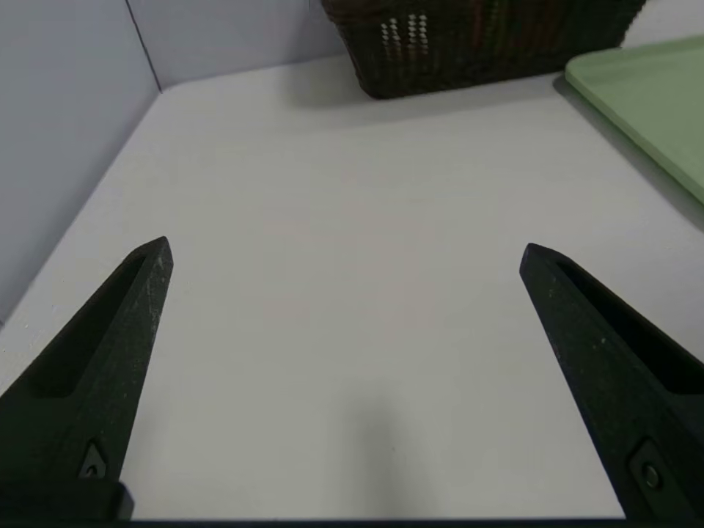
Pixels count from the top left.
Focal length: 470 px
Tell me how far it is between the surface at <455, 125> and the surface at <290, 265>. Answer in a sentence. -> The surface at <290, 265> lies at a distance from the surface at <455, 125> of about 8.0 inches.
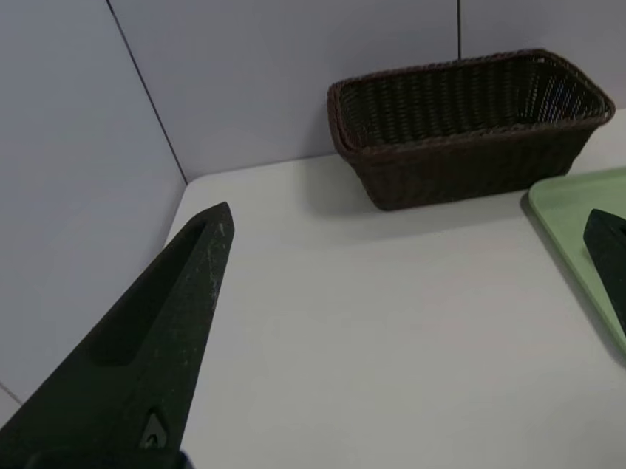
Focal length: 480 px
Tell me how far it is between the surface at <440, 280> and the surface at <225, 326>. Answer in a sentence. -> The surface at <225, 326> lies at a distance from the surface at <440, 280> of about 8.3 inches.
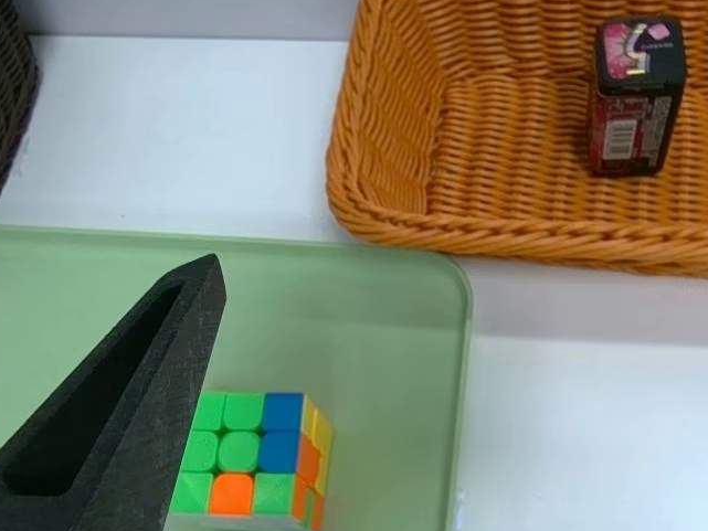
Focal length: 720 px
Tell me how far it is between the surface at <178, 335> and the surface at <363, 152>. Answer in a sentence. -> The surface at <363, 152> lies at a distance from the surface at <178, 335> of about 10.7 inches.
